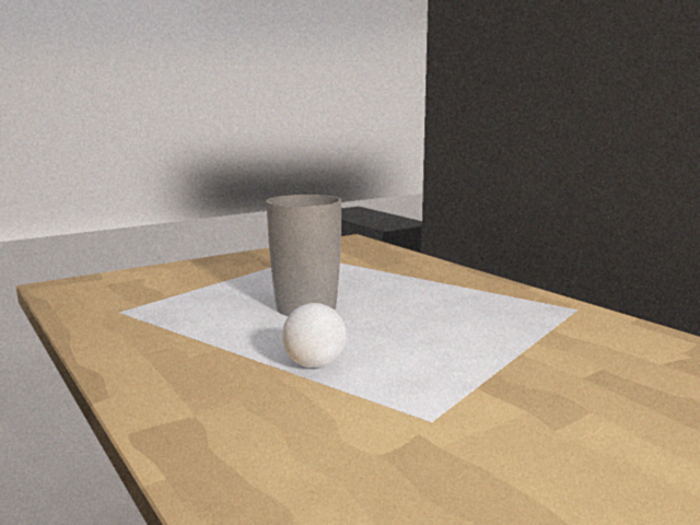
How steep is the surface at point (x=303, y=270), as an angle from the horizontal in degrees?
87
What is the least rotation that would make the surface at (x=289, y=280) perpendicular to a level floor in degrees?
4
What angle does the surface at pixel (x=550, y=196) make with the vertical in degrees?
0
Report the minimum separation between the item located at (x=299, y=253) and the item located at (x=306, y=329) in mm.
109
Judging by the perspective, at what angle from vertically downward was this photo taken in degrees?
75
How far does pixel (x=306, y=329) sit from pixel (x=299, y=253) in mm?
172
